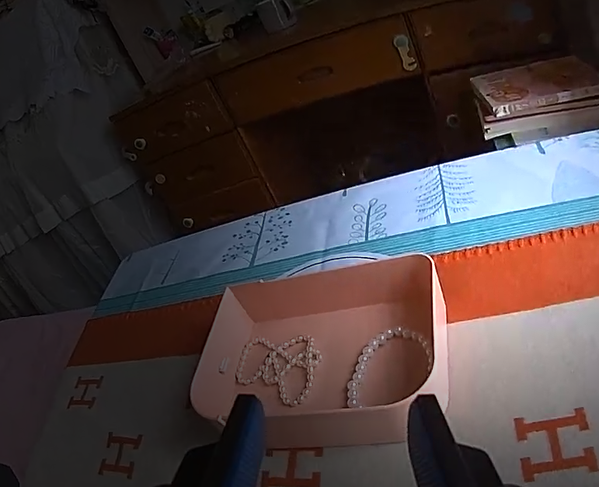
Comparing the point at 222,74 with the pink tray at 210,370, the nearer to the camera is the pink tray at 210,370.
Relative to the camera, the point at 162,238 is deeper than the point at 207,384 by 122cm.
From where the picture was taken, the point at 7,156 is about 133cm away.
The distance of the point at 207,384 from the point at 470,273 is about 22cm.
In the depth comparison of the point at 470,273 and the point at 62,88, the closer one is the point at 470,273.
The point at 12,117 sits 130cm from the camera.
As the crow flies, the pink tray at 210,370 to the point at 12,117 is 139cm.
